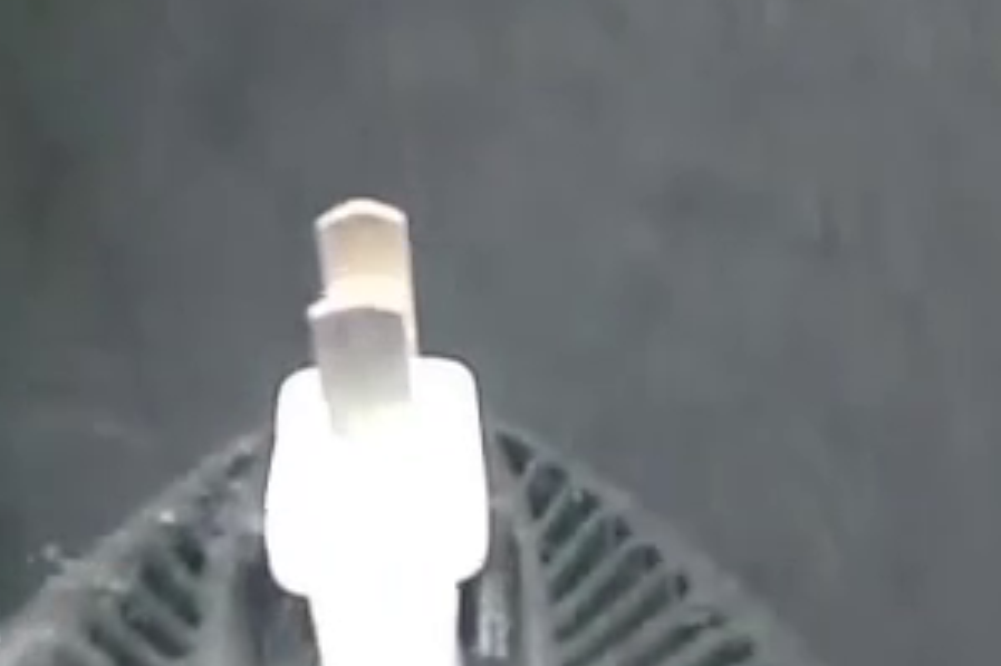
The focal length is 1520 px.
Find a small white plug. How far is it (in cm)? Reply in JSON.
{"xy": [379, 443], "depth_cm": 12.0}
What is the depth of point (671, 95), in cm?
18.8
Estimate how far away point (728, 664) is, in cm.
9.9
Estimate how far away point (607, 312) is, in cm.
18.5
